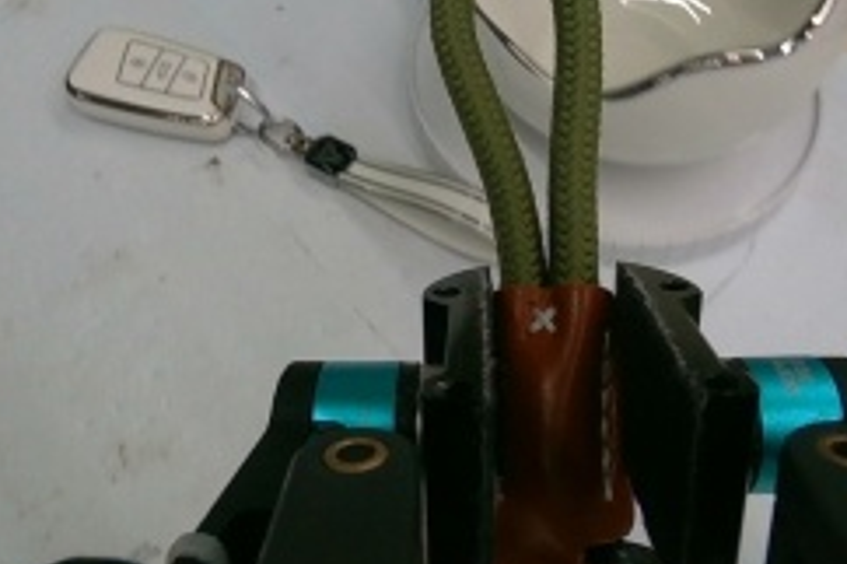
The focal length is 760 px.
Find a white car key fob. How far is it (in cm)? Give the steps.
Position in the image: (148, 85)
Edges: (74, 65), (240, 106)
Size in the image = √((240 − 74)² + (106 − 65)²) = 171 px
True size ≈ 6.7 cm
Depth = focal length × true size ÷ size in the image = 760 × 6.7 ÷ 171 = 29.8 cm
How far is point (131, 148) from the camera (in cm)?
29.4
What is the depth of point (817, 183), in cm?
30.3
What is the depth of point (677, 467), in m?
0.08
